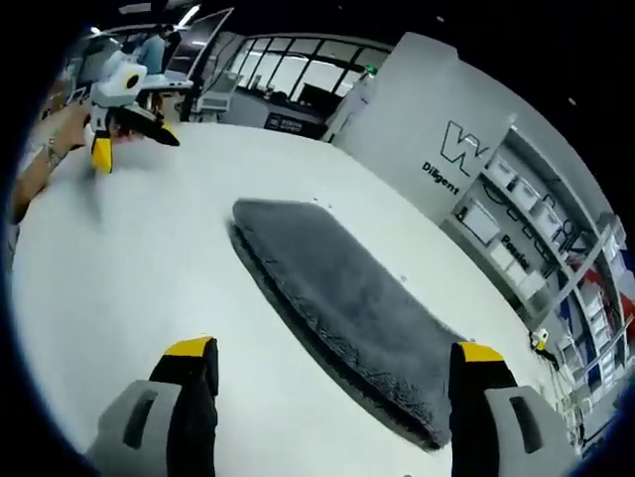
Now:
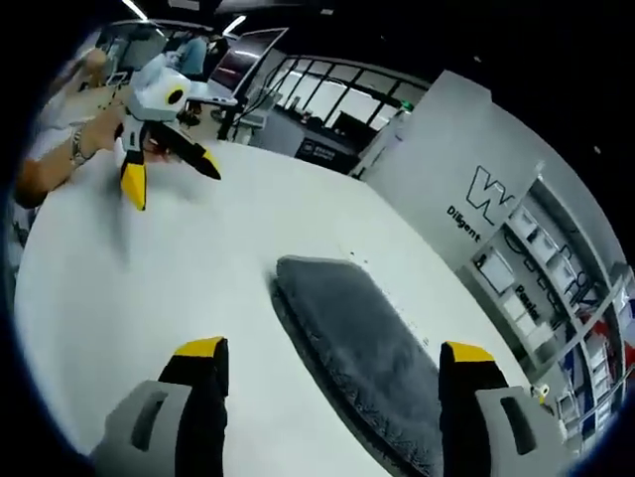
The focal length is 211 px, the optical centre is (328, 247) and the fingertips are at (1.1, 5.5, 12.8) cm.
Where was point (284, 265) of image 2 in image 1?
[239, 206]
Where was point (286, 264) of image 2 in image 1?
[242, 205]
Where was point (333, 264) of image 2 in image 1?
[292, 204]
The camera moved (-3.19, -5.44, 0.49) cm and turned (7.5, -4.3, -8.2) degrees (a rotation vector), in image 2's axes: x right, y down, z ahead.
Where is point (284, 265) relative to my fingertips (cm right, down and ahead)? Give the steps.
Match in image 1: (239, 206)
Lens distortion: too large to triangulate
Estimated depth ≈ 25.4 cm
Right of the camera ≈ -5.4 cm
Down from the camera ≈ 2.3 cm
Offset = (right, down, depth) - fingertips = (-5.4, 2.3, 25.4) - (1.1, 5.5, 12.8) = (-6.5, -3.2, 12.6) cm
Between the fingers? no
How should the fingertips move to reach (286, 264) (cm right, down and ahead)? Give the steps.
Match in image 1: (242, 205)
Lens distortion: too large to triangulate
Estimated depth ≈ 25.6 cm
Right of the camera = (x - centre x) * depth / focal length = (286 - 328) * 25.6 / 211 = -5.1 cm
Down from the camera = (y - centre y) * depth / focal length = (264 - 247) * 25.6 / 211 = 2.1 cm
Offset = (right, down, depth) - fingertips = (-5.1, 2.1, 25.6) - (1.1, 5.5, 12.8) = (-6.2, -3.4, 12.8) cm
Between the fingers? no
